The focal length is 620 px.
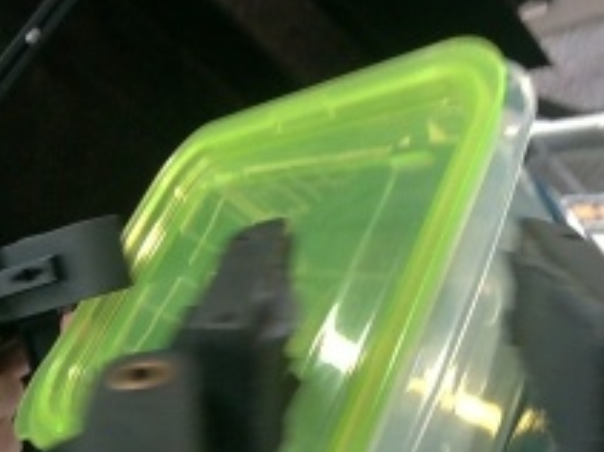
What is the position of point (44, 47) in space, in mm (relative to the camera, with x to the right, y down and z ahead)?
(-470, -329, 1186)

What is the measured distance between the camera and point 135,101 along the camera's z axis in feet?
4.25

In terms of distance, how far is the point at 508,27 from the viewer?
1543mm

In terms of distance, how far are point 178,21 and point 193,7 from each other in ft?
0.19

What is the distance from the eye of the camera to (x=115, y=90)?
1268 mm

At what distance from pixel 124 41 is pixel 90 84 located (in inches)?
4.96

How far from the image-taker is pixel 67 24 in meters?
1.22

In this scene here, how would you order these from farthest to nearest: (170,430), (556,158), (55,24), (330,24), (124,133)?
(330,24) > (124,133) > (55,24) > (556,158) > (170,430)

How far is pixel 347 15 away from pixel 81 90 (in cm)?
72.4

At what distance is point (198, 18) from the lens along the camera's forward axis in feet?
4.71

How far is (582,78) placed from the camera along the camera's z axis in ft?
5.49

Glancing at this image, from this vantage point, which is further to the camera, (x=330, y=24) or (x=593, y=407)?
(x=330, y=24)

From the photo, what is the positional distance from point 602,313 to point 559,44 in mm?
1993

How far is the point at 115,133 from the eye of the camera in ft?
4.13

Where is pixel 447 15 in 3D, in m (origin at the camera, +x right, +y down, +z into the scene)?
(0.373, -0.535, 1.561)

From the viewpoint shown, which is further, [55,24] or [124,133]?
[124,133]

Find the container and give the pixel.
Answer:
[376, 264]

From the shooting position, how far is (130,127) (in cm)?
128.1
